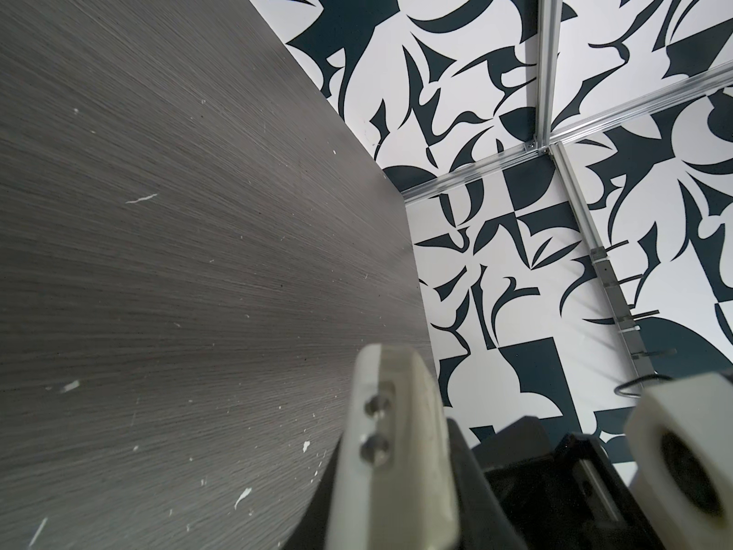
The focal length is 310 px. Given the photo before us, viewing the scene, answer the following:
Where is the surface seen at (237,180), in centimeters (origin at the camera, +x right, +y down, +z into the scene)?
(-12.6, -8.9, 31.8)

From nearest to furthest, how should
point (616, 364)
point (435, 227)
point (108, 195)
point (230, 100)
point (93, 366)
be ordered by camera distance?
point (93, 366) → point (108, 195) → point (230, 100) → point (616, 364) → point (435, 227)

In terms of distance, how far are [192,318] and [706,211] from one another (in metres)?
0.986

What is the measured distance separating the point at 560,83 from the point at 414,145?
35.0 centimetres

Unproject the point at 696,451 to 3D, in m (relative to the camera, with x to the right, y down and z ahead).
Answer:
(0.076, 0.038, 0.065)

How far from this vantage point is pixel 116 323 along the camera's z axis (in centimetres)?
20.2

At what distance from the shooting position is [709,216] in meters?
0.608

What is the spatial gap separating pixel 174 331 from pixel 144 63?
200mm

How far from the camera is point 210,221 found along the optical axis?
10.93 inches

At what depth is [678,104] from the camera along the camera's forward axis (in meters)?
0.672

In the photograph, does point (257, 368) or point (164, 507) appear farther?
point (257, 368)

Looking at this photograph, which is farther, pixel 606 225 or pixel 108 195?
pixel 606 225

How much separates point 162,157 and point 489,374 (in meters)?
0.768

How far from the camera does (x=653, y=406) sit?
0.076 metres

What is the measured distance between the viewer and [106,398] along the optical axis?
189mm

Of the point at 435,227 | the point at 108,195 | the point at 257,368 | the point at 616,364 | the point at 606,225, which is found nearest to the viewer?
the point at 108,195

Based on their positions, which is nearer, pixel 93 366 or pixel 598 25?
pixel 93 366

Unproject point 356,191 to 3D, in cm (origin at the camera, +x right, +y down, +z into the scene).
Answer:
(-1.5, -15.1, 59.1)

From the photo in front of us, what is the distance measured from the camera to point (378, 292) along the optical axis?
565 millimetres

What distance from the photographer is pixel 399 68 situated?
1.878 feet

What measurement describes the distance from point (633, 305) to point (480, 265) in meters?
0.356

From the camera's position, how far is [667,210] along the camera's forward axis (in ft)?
2.122

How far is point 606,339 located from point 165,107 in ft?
2.826
